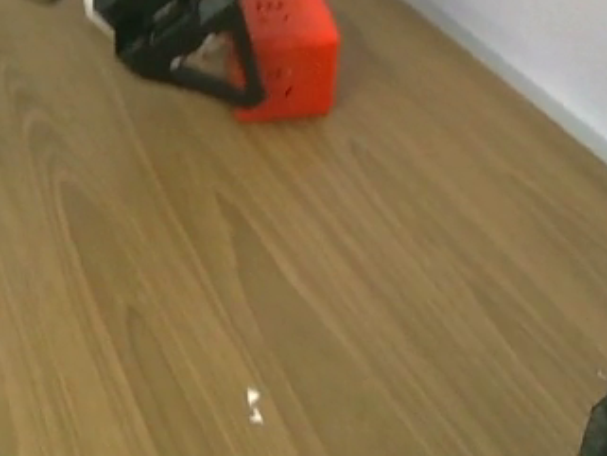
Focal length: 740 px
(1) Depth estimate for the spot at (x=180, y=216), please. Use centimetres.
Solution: 39.8 cm from the camera.
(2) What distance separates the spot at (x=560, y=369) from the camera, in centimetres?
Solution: I'd estimate 35.4 cm.
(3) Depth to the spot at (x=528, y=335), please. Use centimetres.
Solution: The depth is 36.4 cm.
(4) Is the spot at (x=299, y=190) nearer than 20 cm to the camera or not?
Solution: no
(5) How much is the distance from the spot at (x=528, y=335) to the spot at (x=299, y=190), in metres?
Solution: I'd say 0.141 m.
